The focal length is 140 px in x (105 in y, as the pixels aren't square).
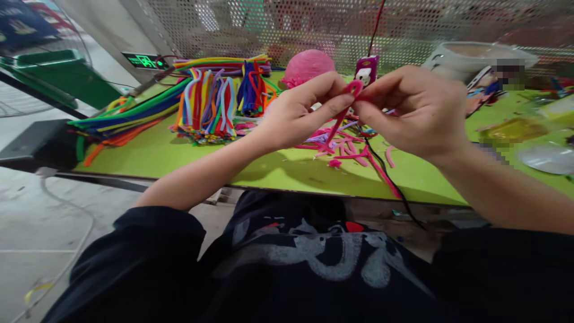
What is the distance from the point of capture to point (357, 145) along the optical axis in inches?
12.57

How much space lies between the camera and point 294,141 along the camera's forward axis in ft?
0.509

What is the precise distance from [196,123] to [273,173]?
21.1 cm

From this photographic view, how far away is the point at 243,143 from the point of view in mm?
166

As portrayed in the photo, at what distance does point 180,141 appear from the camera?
315 mm

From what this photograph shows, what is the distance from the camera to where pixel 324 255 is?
7.15 inches

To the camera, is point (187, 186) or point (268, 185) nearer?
point (187, 186)

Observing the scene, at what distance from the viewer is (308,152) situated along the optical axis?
30.3 cm

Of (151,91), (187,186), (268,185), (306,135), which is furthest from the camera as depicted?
(151,91)

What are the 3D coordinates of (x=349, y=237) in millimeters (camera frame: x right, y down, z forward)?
(87, 145, 205)

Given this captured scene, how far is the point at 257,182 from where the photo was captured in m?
0.253

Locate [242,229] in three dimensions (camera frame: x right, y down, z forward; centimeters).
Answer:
(-9.7, 18.1, 28.6)

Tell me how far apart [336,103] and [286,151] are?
0.178 meters

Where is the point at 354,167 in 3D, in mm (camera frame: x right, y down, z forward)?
(131, 14, 283)

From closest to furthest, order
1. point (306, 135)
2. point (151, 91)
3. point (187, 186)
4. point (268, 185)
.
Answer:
point (306, 135)
point (187, 186)
point (268, 185)
point (151, 91)

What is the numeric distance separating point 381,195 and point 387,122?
186mm

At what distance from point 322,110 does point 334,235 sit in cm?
22.4

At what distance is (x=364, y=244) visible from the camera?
0.652 feet

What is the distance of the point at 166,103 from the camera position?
0.343m

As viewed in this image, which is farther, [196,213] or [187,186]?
[196,213]

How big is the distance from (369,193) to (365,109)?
192 mm

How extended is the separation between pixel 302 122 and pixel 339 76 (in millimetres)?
64

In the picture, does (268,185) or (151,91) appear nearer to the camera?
(268,185)
